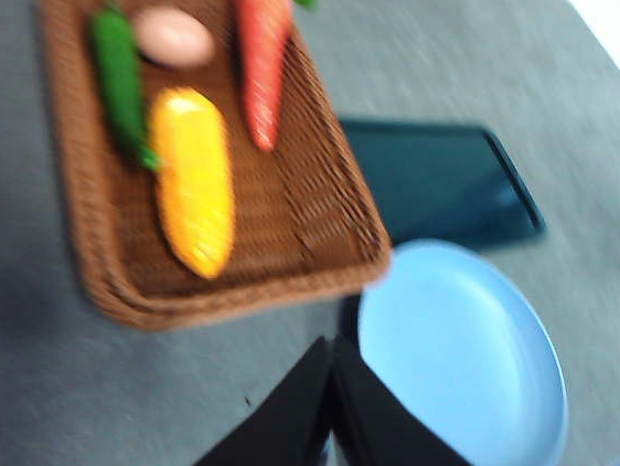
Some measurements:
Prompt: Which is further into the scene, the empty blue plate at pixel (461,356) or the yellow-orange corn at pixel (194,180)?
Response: It would be the empty blue plate.

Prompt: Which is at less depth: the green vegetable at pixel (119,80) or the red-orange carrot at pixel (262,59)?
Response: Pretty sure it's the green vegetable.

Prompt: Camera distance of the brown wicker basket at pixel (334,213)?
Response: The camera is 14.9 in from the brown wicker basket at pixel (334,213).

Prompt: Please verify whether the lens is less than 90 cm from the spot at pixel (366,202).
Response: Yes

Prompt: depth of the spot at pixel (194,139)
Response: Its depth is about 13.3 in.

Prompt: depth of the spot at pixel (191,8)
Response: Close to 17.2 in.

